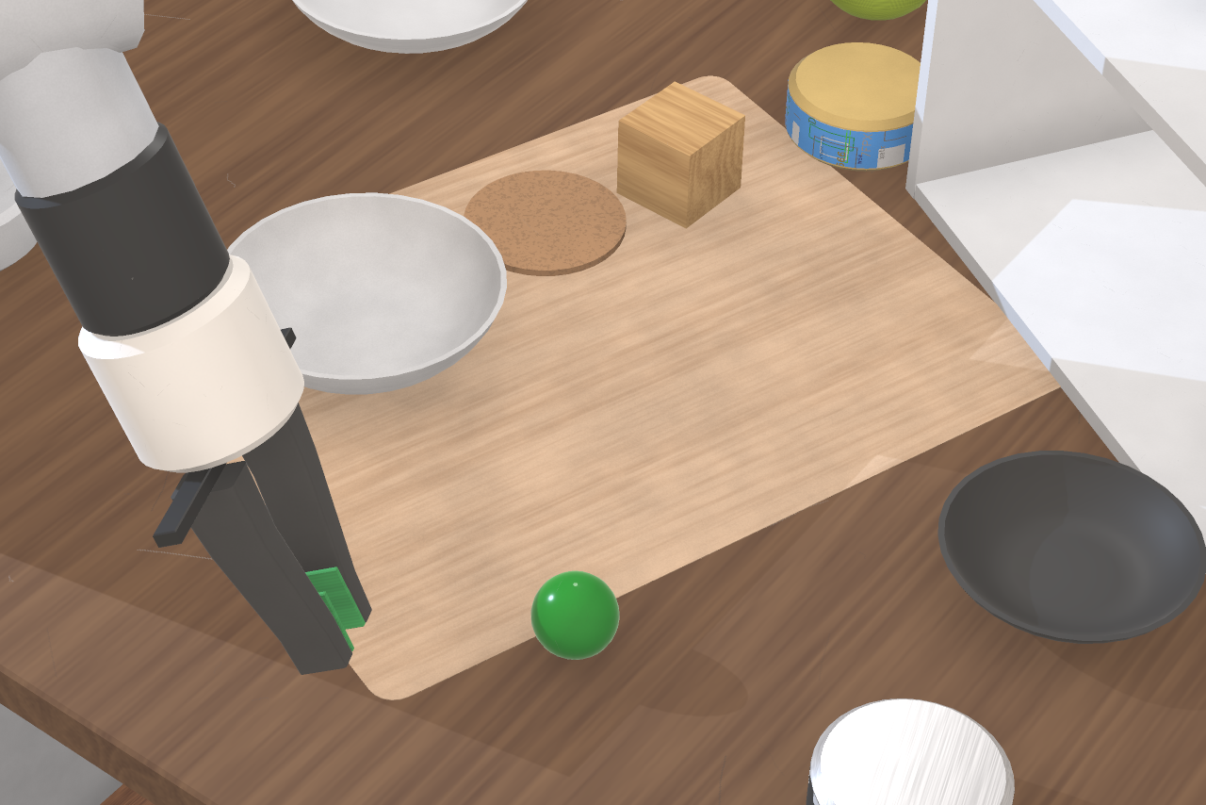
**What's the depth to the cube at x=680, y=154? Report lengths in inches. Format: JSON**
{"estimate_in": 52.1}

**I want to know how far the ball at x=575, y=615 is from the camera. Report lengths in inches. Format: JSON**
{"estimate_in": 42.9}

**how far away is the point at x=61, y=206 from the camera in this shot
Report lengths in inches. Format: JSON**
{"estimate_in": 33.4}

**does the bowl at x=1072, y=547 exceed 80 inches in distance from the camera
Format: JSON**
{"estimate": false}

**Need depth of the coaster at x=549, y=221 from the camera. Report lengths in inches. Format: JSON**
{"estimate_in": 53.1}

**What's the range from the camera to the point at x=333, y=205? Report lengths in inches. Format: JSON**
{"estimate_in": 51.4}

